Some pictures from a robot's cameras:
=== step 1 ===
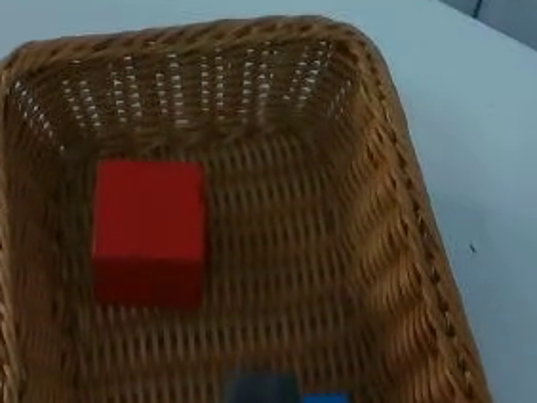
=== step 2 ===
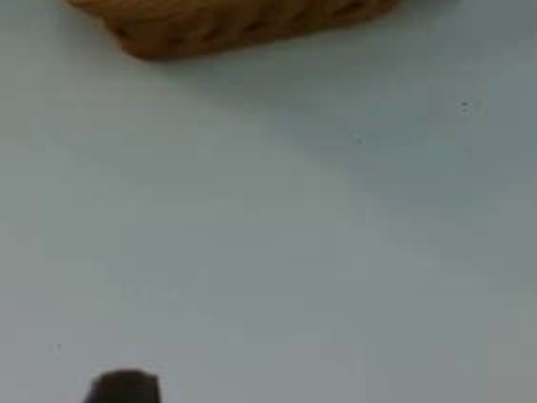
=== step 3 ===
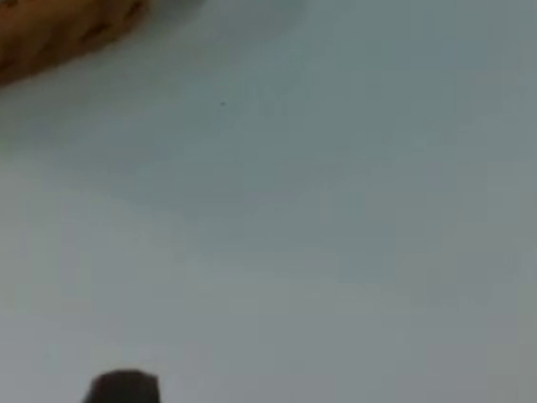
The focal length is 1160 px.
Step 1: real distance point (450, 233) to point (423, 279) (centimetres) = 9
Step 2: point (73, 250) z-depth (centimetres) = 47
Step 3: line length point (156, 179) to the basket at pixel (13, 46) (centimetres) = 9
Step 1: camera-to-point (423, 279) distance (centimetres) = 50
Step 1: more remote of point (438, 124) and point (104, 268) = point (438, 124)
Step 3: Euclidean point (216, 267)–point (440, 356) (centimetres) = 9
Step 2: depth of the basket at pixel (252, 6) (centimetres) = 50
